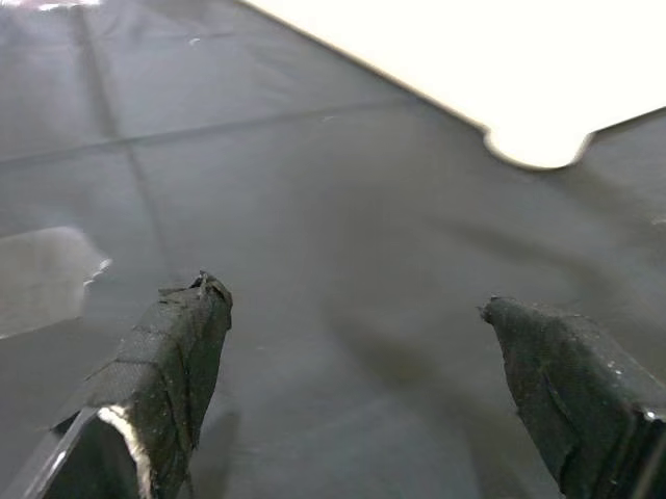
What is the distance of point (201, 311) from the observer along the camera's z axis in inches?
3.38

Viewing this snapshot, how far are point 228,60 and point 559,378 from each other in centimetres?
35.2

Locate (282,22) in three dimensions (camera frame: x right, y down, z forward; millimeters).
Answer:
(-51, -230, 422)

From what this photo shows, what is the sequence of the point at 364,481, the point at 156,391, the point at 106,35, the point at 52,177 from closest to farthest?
the point at 156,391 → the point at 364,481 → the point at 52,177 → the point at 106,35

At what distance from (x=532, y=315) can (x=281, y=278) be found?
4.50 inches

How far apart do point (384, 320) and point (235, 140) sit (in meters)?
0.15

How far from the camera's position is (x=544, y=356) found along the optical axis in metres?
0.08

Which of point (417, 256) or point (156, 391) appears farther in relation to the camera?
point (417, 256)

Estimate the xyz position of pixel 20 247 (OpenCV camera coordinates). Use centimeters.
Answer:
(-13.7, -0.1, 18.4)

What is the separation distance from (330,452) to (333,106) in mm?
236

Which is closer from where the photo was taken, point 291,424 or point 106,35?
point 291,424

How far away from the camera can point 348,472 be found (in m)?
0.13

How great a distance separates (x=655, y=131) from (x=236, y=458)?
13.10 inches

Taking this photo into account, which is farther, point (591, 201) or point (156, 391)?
point (591, 201)

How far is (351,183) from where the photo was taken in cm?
23.4

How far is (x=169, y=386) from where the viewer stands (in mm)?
69

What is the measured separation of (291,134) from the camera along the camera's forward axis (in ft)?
0.88

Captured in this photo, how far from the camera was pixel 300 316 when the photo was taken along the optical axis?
169mm

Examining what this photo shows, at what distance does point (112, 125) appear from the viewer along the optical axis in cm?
26.5

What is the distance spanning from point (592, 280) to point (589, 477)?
0.14 metres

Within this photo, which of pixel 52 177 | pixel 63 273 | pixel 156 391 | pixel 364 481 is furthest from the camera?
pixel 52 177

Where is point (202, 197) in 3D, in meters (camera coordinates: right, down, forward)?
(-0.067, -0.028, 0.218)

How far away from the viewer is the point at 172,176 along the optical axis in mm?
230
